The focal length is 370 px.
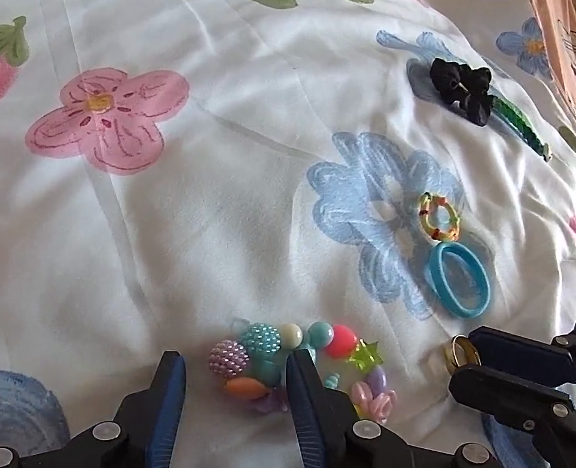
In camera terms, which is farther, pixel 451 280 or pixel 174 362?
pixel 451 280

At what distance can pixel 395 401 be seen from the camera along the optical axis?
0.414 ft

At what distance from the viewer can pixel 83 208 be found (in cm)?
13.6

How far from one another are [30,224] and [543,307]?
26.1cm

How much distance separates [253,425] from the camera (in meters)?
0.108

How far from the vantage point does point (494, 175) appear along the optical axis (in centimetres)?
23.3

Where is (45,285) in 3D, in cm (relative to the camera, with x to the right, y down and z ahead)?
(-9.0, 1.8, 11.5)

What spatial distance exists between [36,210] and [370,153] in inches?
6.68

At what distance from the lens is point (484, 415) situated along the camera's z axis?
0.130 metres

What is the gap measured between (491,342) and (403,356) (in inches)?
1.82

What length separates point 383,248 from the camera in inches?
6.63

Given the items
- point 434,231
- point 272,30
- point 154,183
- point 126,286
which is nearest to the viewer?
point 126,286

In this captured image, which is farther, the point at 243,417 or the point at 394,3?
the point at 394,3

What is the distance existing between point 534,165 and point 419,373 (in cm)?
24.1

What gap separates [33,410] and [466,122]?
31.1cm

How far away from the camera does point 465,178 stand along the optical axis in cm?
22.0

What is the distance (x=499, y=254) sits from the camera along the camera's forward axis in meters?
0.192

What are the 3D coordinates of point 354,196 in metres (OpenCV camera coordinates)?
(0.033, -0.018, 0.178)

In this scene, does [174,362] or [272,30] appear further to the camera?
[272,30]

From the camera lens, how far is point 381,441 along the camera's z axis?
7.4 cm

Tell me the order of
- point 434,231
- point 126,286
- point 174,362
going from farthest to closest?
point 434,231 > point 126,286 > point 174,362

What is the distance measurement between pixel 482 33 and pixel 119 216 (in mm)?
648

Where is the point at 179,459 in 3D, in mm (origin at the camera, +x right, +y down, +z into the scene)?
(-33, 71, 97)
